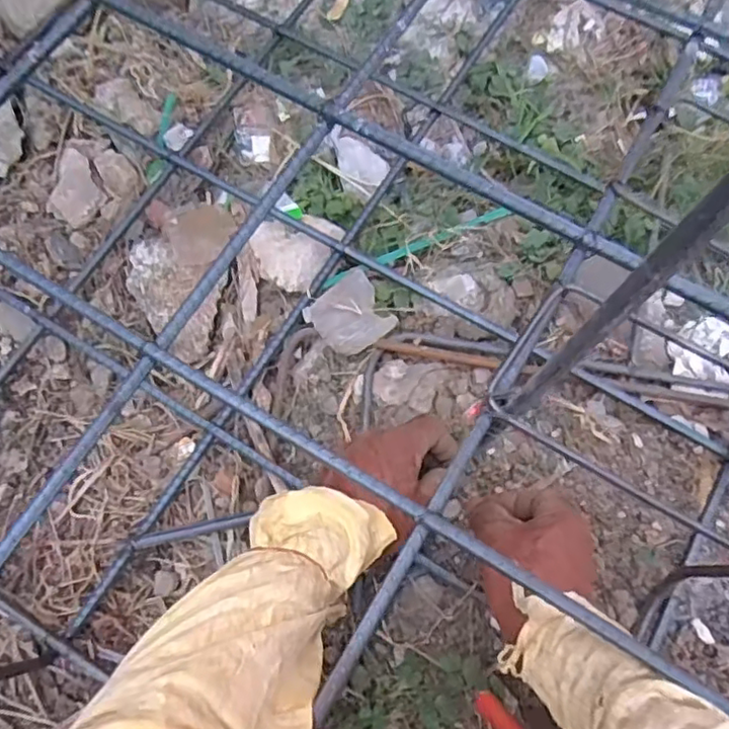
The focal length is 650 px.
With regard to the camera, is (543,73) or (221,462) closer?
(221,462)

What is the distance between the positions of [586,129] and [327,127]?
384 millimetres

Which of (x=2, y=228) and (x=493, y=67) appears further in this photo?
(x=493, y=67)

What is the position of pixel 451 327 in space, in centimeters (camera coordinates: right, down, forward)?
(7.8, -3.3, 58.3)

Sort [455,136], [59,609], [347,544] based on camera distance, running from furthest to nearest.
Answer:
[455,136] → [59,609] → [347,544]

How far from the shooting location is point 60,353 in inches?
22.66

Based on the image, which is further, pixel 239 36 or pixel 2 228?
pixel 239 36

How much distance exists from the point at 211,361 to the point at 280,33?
1.148 ft

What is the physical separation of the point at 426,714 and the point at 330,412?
0.236 metres

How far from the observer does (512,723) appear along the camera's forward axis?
15.85 inches

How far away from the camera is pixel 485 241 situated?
608mm

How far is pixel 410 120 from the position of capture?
0.689 meters

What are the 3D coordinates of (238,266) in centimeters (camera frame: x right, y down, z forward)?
(-11.8, -9.1, 60.6)

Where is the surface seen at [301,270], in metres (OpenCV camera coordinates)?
(-0.057, -0.084, 0.579)

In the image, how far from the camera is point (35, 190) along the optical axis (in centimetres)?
63.7

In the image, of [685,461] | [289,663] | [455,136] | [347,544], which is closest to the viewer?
[289,663]

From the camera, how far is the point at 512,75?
686mm

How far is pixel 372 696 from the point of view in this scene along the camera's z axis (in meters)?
0.471

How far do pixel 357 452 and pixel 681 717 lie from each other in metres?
0.231

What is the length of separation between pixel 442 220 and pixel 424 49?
22.4 centimetres

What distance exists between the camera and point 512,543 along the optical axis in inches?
15.68

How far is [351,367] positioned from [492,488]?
15.5cm

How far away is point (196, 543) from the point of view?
1.698ft
